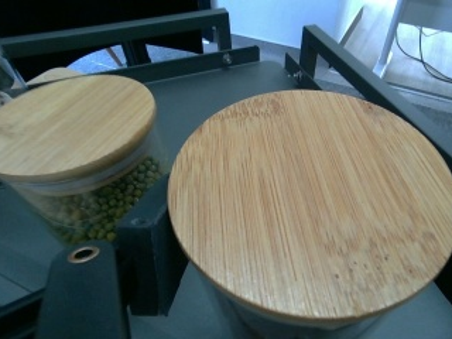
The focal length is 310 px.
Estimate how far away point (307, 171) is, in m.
0.06
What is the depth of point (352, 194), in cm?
5.9
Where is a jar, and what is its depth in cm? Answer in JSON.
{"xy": [67, 144], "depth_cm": 11.3}
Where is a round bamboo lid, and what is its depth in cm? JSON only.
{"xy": [315, 201], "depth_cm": 5.8}
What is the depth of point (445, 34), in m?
2.00
